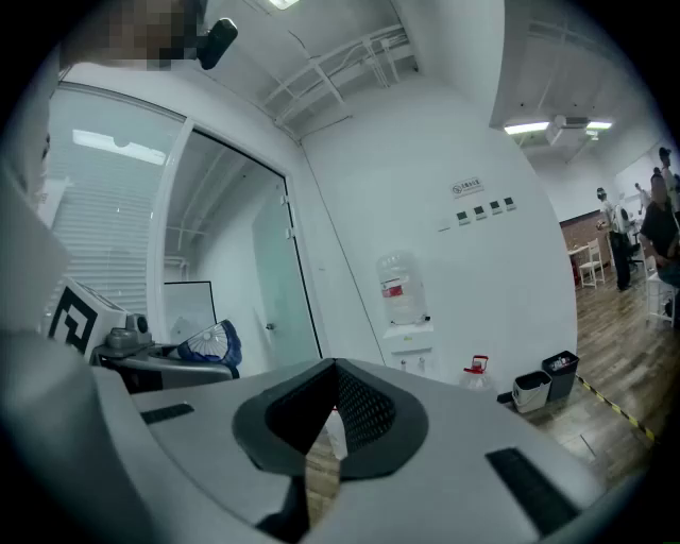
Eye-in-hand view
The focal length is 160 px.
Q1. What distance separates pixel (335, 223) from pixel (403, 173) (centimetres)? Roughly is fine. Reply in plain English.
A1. distance from pixel (335, 223) to pixel (403, 173) is roughly 68 centimeters

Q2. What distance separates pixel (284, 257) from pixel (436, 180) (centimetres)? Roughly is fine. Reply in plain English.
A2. distance from pixel (284, 257) to pixel (436, 180) is roughly 135 centimeters

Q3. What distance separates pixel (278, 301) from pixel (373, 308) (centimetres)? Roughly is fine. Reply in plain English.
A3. distance from pixel (278, 301) to pixel (373, 308) is roughly 84 centimeters

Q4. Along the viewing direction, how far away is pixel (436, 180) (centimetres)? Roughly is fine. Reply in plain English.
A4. The range from the camera to pixel (436, 180) is 97 centimeters.

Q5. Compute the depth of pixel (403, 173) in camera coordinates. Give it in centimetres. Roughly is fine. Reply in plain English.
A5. As far as I can tell, pixel (403, 173) is 108 centimeters from the camera.

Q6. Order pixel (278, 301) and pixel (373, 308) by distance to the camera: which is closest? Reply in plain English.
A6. Looking at pixel (278, 301) and pixel (373, 308), the camera sits closer to pixel (373, 308).

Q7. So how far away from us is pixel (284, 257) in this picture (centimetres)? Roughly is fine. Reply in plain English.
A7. The z-distance from the camera to pixel (284, 257) is 133 centimeters.

